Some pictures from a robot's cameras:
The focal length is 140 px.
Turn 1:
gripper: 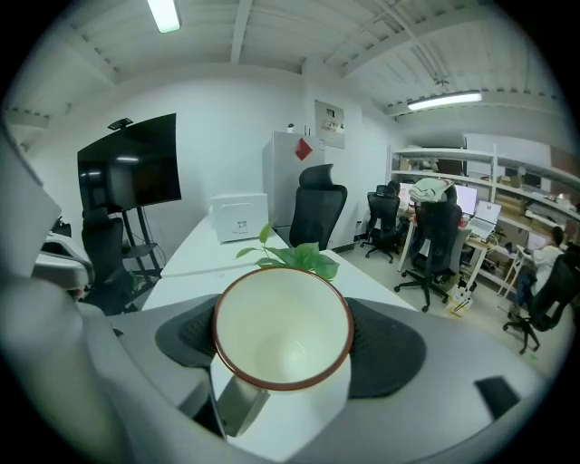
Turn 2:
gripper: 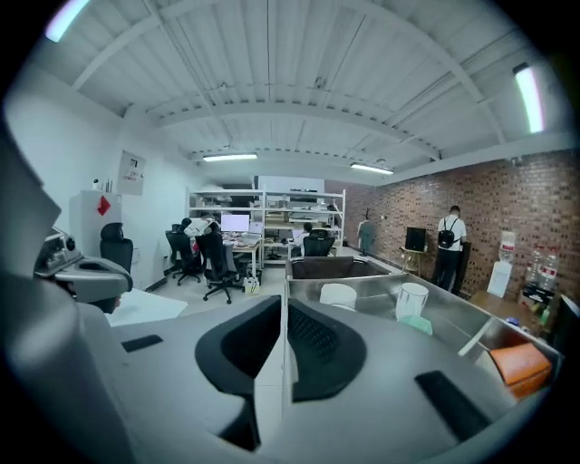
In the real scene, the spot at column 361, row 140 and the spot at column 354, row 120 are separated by 0.85 m, point to point.
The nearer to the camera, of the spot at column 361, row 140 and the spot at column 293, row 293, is the spot at column 293, row 293.
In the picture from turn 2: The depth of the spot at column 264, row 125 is 2.07 m.
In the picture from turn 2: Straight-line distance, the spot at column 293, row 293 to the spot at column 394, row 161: 4.20 m.
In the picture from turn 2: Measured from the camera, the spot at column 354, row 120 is 1.59 m away.
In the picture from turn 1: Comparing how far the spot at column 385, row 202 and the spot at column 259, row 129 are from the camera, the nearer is the spot at column 259, row 129.
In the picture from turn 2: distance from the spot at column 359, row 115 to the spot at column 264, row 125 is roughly 1.57 m
